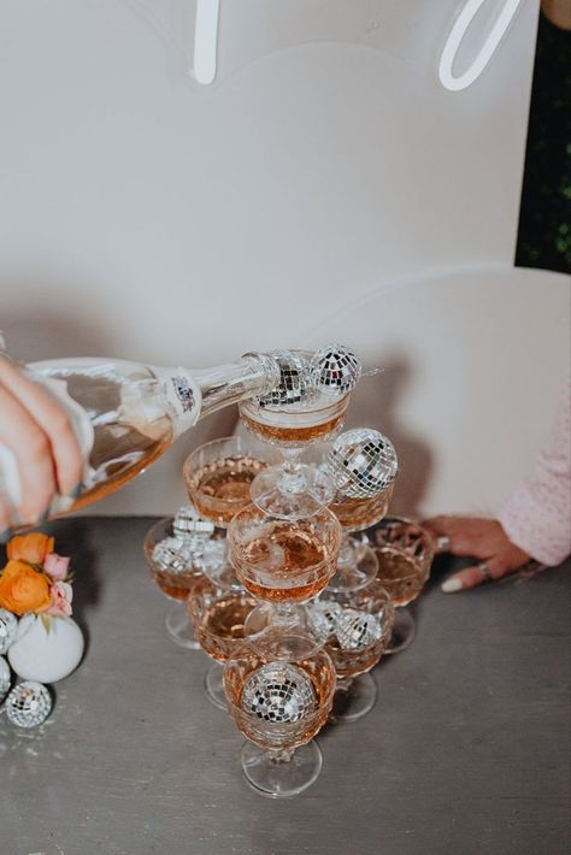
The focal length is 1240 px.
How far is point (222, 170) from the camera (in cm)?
112.9
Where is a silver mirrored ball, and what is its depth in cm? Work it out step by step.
Pixel: (278, 694)
Endpoints: (242, 691), (316, 696)
Span in the image = √((316 - 242)² + (696 - 691)²) = 74 px
Physical span ≈ 5.9 cm
Depth = focal length × physical span / span in the image = 1240 × 5.9 / 74 = 98.9 cm
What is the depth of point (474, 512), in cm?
133.1
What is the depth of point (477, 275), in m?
1.194
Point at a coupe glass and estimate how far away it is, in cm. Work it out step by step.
Pixel: (280, 709)
Endpoints: (278, 630), (281, 796)
Span in the image = √((281 - 278)² + (796 - 630)²) = 166 px
Physical span ≈ 13.6 cm
Depth = focal length × physical span / span in the image = 1240 × 13.6 / 166 = 101.6 cm
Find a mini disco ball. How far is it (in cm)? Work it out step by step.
Pixel: (361, 463)
Endpoints: (336, 487), (389, 440)
Span in the image = √((389 - 336)² + (487 - 440)²) = 71 px
Physical span ≈ 5.9 cm
Depth = focal length × physical span / span in the image = 1240 × 5.9 / 71 = 103.0 cm
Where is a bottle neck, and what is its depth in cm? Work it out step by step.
Pixel: (215, 387)
Endpoints: (169, 401), (278, 367)
Span in the image = √((278 - 169)² + (401 - 367)²) = 114 px
Physical span ≈ 8.6 cm
Depth = focal length × physical span / span in the image = 1240 × 8.6 / 114 = 93.5 cm
